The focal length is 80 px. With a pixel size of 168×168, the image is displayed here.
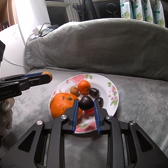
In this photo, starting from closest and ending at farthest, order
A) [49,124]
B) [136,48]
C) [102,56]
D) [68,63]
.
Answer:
[49,124] → [136,48] → [102,56] → [68,63]

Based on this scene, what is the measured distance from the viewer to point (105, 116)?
79 millimetres

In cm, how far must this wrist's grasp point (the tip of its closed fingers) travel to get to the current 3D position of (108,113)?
5.8

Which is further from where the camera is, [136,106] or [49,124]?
[136,106]

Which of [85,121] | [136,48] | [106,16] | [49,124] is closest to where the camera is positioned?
[49,124]

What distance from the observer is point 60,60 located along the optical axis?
0.338m

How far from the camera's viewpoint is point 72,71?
1.140 feet

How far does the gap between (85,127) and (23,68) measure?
56.3 cm

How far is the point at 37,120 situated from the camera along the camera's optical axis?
0.189m

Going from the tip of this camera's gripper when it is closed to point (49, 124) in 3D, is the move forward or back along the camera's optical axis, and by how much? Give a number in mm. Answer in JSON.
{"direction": "back", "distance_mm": 60}

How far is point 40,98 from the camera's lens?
0.259 meters

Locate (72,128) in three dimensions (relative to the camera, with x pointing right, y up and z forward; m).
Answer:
(-0.012, -0.043, 0.068)

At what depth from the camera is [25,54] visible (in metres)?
0.395

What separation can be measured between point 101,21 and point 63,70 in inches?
10.96

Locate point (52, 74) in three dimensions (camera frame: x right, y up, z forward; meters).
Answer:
(-0.148, 0.043, 0.357)

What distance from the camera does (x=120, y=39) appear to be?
0.619ft

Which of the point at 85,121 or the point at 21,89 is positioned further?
the point at 85,121

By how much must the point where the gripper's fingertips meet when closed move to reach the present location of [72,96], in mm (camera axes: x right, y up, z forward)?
(-26, 7, 35)

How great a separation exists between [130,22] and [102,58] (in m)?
0.155

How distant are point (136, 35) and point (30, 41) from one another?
563mm

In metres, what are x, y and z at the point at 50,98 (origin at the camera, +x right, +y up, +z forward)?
(-0.116, -0.048, 0.252)

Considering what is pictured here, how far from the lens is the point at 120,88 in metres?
0.218

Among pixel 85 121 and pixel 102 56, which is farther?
pixel 102 56

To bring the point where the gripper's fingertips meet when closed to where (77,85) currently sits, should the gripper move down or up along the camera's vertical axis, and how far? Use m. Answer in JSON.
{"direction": "up", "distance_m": 0.028}

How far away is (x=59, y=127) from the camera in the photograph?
0.063m

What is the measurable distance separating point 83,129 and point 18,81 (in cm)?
14.0

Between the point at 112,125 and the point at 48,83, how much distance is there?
304mm
